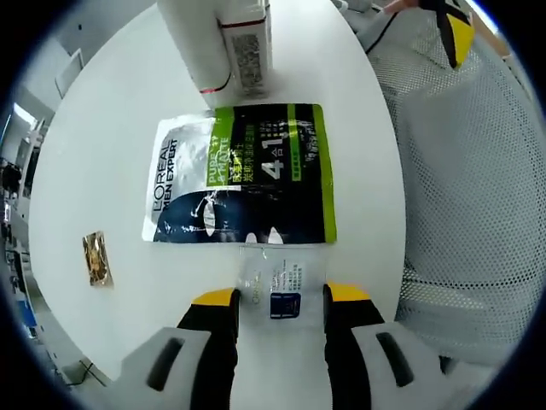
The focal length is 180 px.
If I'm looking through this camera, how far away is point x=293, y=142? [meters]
About 0.136m.
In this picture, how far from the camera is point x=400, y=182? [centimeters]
About 13.5cm.
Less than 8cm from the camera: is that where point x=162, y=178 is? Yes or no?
No.
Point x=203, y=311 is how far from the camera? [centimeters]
About 7.2cm.
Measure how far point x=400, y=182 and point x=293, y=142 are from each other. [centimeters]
About 10.2cm.
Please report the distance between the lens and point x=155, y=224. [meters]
About 0.127m.
